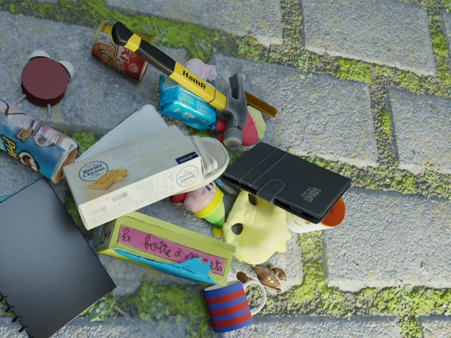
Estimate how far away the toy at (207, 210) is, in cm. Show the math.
Edge pixels: (171, 196), (221, 236)
Actual span ≈ 12.6 cm
Apparent span = √((221 − 171)² + (236 − 196)²) = 64 px
Focal length ≈ 440 px
Depth = focal length × actual span / apparent span = 440 × 12.6 / 64 = 86.6 cm
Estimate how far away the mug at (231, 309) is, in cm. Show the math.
Edge pixels: (207, 311), (266, 298)
Actual span ≈ 11.0 cm
Apparent span = √((266 − 207)² + (311 − 298)²) = 60 px
Depth = focal length × actual span / apparent span = 440 × 11.0 / 60 = 80.7 cm
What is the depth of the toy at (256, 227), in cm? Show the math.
Edge pixels: (225, 220), (286, 249)
Actual span ≈ 13.5 cm
Apparent span = √((286 − 225)² + (249 − 220)²) = 68 px
Depth = focal length × actual span / apparent span = 440 × 13.5 / 68 = 87.4 cm
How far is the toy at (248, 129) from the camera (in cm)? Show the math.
Edge pixels: (214, 126), (265, 126)
Actual span ≈ 10.9 cm
Apparent span = 265 − 214 = 51 px
Depth = focal length × actual span / apparent span = 440 × 10.9 / 51 = 94.0 cm
